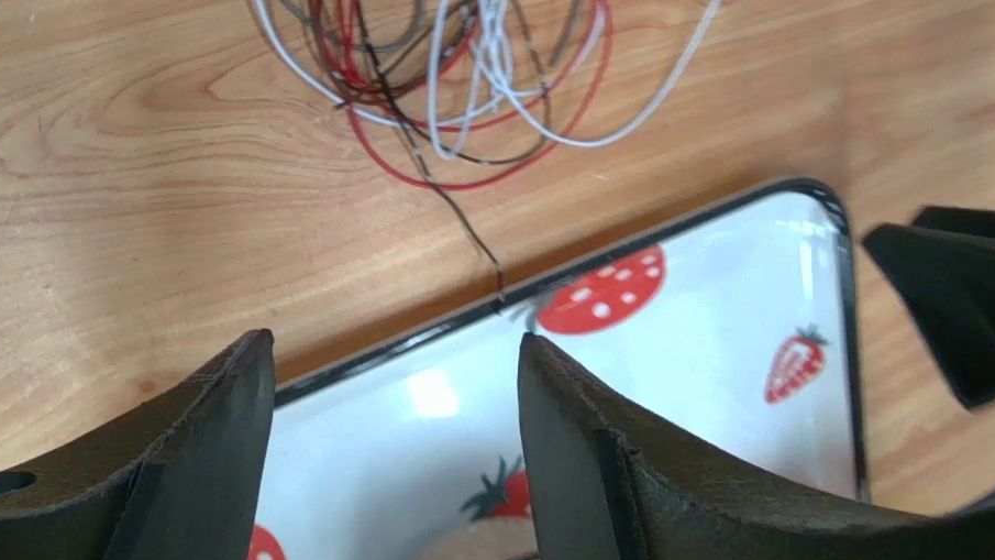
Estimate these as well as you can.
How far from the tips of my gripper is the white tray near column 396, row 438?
Around 160 mm, I'd say.
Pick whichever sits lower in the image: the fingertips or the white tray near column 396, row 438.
In the image, the white tray near column 396, row 438 appears lower than the fingertips.
